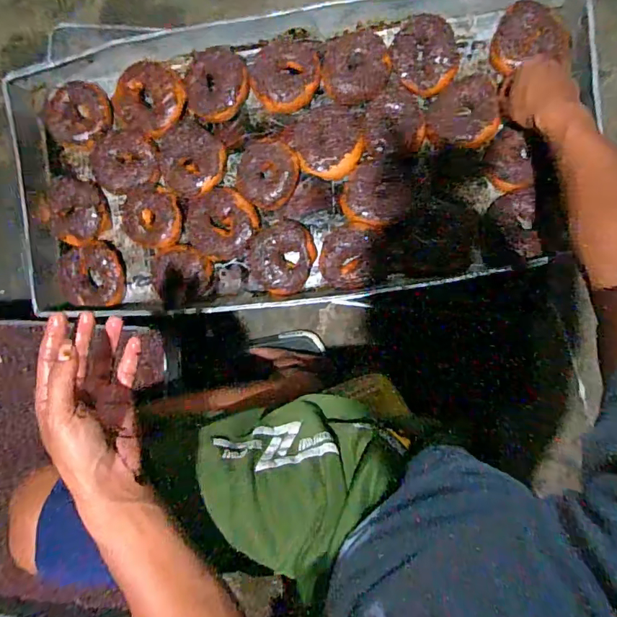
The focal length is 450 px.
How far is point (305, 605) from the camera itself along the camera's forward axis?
43.8 centimetres

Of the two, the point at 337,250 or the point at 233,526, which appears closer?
the point at 233,526

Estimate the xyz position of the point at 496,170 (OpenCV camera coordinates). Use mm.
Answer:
(261, -192, 632)

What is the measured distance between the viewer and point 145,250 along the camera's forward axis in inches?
27.61

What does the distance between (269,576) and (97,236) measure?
1.791ft

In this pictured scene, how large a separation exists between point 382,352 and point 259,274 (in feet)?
0.819

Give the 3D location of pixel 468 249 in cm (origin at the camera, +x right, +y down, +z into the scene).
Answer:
(23.0, -8.5, 65.4)

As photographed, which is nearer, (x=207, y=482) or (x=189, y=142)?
(x=207, y=482)

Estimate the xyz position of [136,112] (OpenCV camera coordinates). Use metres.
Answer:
(-0.257, -0.293, 0.678)

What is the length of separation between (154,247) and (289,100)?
292 millimetres

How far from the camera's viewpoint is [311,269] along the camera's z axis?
0.690 metres

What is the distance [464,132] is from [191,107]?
0.393 metres

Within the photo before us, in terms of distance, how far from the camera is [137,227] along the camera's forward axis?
2.267ft

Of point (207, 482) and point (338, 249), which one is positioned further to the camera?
point (338, 249)

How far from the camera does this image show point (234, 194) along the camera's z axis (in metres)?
0.654

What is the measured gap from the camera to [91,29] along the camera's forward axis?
75.1 centimetres

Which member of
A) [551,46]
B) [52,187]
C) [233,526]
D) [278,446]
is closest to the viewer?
[233,526]

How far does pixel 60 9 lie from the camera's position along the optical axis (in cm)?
87.2

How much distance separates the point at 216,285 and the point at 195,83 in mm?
295

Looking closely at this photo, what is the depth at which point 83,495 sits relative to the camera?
0.351m

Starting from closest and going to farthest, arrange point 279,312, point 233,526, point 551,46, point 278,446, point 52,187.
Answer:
point 233,526 → point 278,446 → point 551,46 → point 52,187 → point 279,312

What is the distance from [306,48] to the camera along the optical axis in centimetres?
64.3

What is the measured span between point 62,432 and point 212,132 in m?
0.486
